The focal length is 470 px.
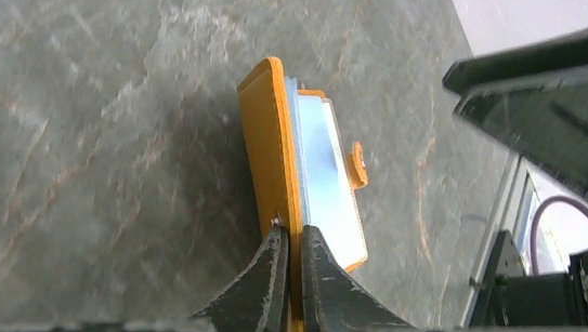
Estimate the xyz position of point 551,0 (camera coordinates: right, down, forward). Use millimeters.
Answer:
(313, -201, 564)

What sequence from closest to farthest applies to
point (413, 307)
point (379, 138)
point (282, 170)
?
point (282, 170)
point (413, 307)
point (379, 138)

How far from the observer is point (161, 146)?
19.0cm

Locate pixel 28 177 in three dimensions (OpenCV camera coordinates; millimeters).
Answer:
(-83, 4, 148)

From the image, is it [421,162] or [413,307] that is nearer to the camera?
[413,307]

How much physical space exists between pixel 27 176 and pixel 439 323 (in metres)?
0.29

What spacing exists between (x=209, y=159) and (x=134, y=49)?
5.4 cm

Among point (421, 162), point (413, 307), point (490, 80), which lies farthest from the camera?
point (421, 162)

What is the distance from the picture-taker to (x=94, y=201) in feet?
0.53

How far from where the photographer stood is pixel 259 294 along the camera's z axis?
0.09 meters

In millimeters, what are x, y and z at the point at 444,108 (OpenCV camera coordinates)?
(147, -56, 458)

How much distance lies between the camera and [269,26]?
0.27m

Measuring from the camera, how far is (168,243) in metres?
0.18

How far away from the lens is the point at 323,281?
0.318 ft

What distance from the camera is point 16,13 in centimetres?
15.8

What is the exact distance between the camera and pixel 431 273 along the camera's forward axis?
0.35 m

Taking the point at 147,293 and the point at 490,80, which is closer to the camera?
the point at 147,293

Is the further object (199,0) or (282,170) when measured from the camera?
(199,0)

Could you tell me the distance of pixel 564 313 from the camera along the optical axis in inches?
14.61

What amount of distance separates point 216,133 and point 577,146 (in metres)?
0.15

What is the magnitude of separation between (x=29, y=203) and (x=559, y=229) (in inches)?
28.39

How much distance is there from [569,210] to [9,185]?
714 millimetres

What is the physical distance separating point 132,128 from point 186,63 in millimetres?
46
